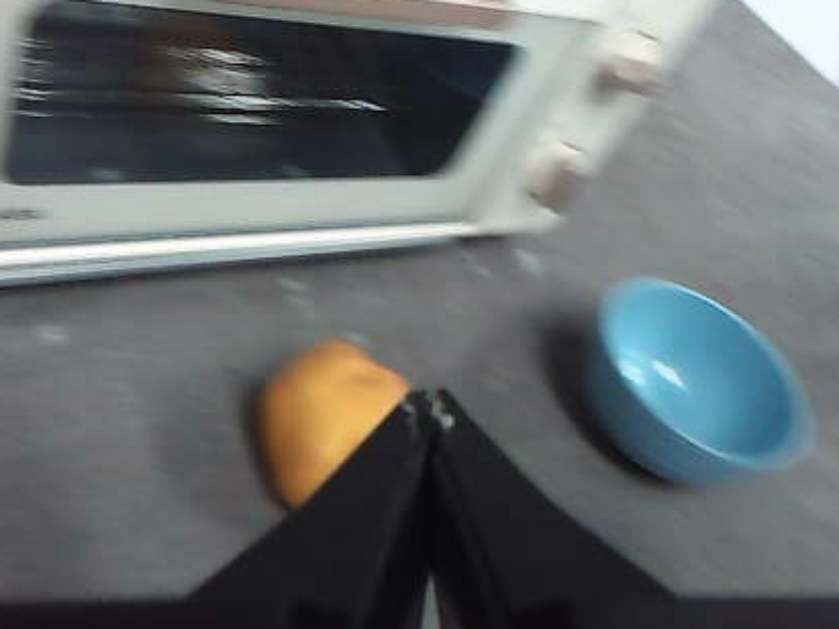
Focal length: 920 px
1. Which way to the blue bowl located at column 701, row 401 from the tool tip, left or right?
right
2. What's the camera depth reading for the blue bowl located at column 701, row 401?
53.1 cm
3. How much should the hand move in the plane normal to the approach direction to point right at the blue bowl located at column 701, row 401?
right by 15.5 cm; down by 20.5 cm
